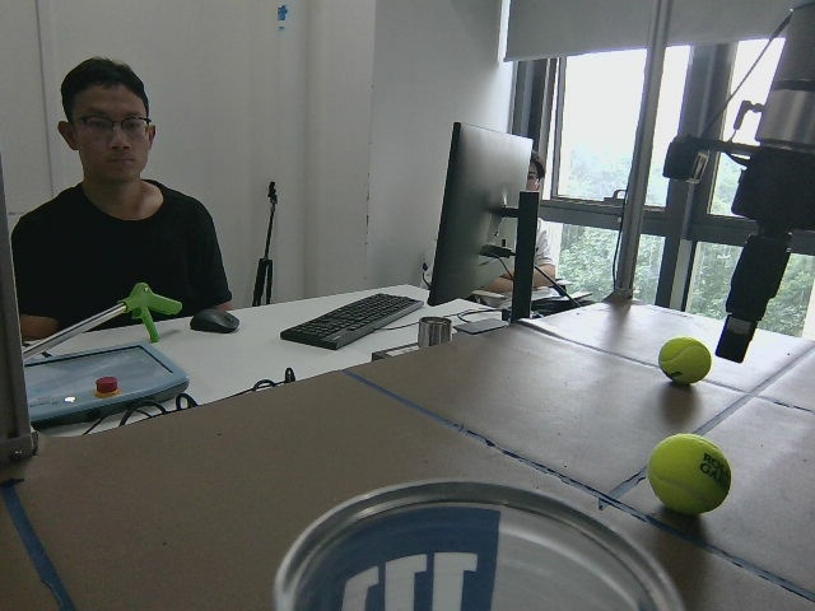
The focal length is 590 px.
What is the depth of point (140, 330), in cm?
121.5
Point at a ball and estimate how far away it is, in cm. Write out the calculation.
Position in the image: (689, 470)
Edges: (688, 434), (688, 513)
Size in pixels = 513 - 434 = 79 px
Real size: about 6.6 cm
Distance from the camera = focal length * real size / size in pixels = 590 * 6.6 / 79 = 49.3 cm
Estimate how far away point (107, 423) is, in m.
0.827
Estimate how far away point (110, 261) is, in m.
1.272
